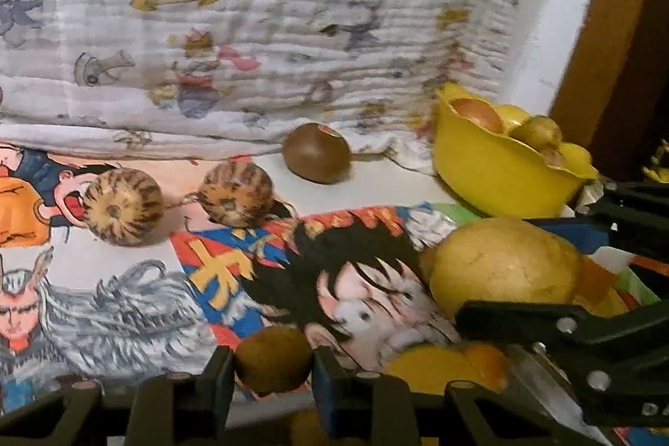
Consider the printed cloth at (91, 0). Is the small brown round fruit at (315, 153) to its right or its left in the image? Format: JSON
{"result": "right"}

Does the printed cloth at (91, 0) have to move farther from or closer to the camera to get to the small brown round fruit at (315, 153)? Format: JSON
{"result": "farther"}

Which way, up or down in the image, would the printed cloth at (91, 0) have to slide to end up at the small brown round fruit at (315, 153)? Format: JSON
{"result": "down"}

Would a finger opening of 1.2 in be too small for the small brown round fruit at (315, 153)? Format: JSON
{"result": true}

